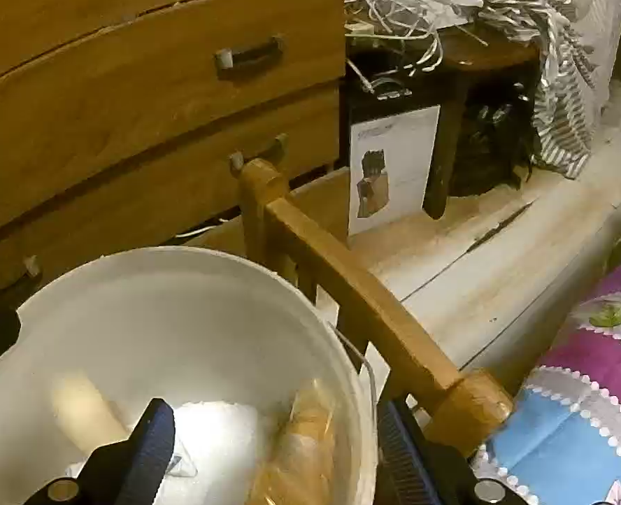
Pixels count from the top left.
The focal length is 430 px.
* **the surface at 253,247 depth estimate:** 34.2 cm
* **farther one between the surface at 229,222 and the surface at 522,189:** the surface at 522,189
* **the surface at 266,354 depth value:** 29.0 cm
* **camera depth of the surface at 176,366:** 32.9 cm
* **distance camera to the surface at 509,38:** 85.0 cm
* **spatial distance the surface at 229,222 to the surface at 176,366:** 41.1 cm
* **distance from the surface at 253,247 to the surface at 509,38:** 88.9 cm
